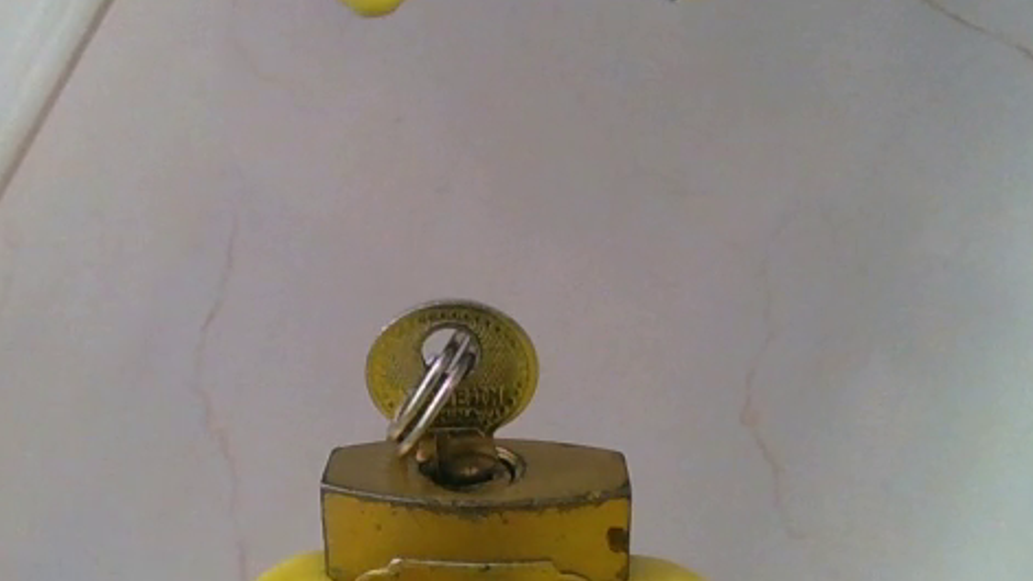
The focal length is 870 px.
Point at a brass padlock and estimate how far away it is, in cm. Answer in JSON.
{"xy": [477, 547], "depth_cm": 7.9}
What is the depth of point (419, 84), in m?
0.316
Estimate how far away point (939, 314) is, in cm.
18.8
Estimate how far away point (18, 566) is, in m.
0.341
